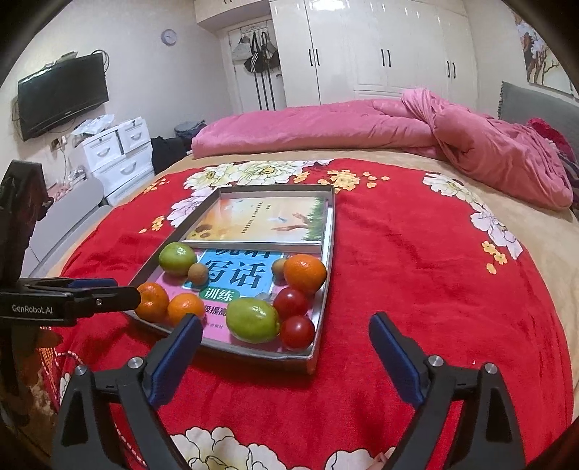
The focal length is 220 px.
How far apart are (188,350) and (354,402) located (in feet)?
0.42

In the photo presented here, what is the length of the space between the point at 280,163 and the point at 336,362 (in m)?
0.49

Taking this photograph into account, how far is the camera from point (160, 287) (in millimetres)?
200

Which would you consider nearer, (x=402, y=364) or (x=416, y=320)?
(x=402, y=364)

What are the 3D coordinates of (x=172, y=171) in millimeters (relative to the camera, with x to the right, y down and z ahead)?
(-442, -315, 733)

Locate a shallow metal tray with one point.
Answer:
(330, 241)

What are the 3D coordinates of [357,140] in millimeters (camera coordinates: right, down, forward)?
(227, -364, 625)

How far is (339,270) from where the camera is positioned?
24.6 centimetres

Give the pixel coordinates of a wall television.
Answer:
[62, 96]

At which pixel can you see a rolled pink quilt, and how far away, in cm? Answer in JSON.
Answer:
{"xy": [362, 127], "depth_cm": 61.0}

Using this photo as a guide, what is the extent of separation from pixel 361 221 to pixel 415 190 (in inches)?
6.04

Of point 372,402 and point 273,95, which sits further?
point 273,95

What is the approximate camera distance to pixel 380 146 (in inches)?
24.70

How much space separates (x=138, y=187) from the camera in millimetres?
1257

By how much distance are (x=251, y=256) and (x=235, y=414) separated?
19.0 centimetres

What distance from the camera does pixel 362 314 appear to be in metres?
0.20

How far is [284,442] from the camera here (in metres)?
0.12

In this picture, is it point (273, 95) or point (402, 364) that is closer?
point (402, 364)

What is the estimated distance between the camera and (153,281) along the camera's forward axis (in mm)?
261

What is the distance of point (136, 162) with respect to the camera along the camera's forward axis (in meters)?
1.21
